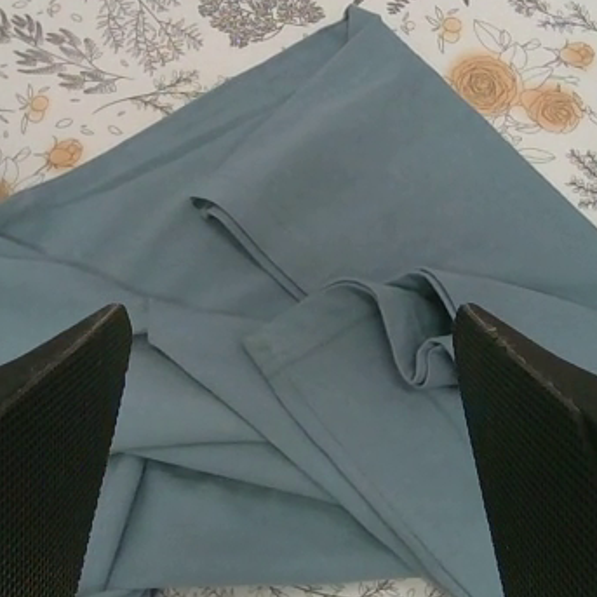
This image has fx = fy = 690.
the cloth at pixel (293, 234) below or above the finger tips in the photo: above
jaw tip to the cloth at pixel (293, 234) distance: 0.206m
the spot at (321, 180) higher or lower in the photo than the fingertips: higher
